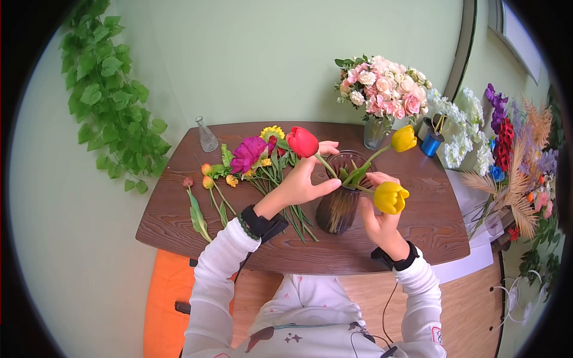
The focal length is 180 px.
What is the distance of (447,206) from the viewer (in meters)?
0.480

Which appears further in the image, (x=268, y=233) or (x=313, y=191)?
(x=268, y=233)

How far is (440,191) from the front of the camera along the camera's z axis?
513 mm

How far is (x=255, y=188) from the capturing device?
55.3 centimetres

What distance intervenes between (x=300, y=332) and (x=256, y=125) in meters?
0.739

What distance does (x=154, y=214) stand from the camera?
51.6cm

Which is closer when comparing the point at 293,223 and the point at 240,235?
the point at 240,235

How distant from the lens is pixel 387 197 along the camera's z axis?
0.604 feet

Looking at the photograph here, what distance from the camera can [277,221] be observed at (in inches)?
13.82

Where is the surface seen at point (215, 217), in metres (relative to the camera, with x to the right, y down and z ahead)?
(-0.220, 0.087, 0.506)

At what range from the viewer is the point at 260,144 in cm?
53.7

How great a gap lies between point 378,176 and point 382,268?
0.308 m

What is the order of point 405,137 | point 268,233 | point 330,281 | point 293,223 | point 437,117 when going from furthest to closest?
point 437,117, point 330,281, point 293,223, point 268,233, point 405,137

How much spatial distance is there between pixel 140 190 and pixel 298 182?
0.772m

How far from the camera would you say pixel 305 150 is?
24.7cm

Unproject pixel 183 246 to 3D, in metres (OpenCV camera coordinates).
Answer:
(-0.313, 0.174, 0.452)

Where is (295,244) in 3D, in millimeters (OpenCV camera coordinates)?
(13, 146, 455)

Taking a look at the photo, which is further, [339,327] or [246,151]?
[246,151]

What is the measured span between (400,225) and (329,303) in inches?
12.74

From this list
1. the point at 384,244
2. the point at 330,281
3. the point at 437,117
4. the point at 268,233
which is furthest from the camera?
the point at 437,117

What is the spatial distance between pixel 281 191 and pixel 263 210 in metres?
0.045

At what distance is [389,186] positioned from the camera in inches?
7.39

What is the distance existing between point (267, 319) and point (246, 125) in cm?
74.6
